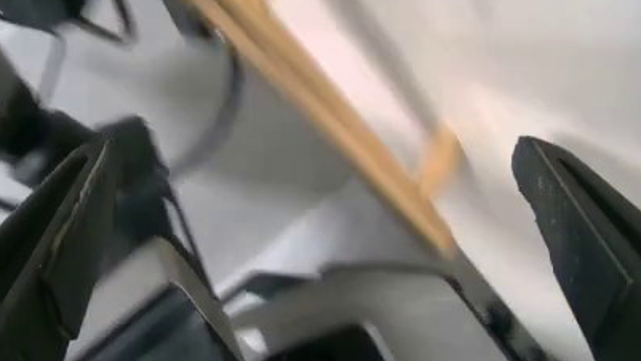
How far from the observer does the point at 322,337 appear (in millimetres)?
671

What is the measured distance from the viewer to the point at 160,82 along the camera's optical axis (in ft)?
2.390

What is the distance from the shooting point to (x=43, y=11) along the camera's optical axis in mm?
282

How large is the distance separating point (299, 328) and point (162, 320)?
0.288 metres

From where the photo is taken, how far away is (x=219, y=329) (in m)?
0.441

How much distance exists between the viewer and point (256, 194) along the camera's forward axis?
3.113 feet

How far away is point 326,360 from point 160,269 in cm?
31.2

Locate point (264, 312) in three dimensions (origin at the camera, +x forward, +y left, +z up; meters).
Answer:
(0.705, 0.076, -0.176)

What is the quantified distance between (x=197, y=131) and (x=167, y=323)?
17.22 inches

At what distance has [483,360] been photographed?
702 mm

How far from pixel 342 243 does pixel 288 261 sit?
144mm

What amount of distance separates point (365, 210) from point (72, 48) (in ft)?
1.761

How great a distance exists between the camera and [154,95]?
738 mm

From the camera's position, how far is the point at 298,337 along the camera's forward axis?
2.216ft

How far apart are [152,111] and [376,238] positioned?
0.419 meters

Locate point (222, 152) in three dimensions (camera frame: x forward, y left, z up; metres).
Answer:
(0.857, 0.162, 0.047)

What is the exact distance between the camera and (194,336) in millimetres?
428

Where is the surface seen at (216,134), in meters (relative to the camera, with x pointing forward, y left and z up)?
(0.824, 0.166, 0.073)
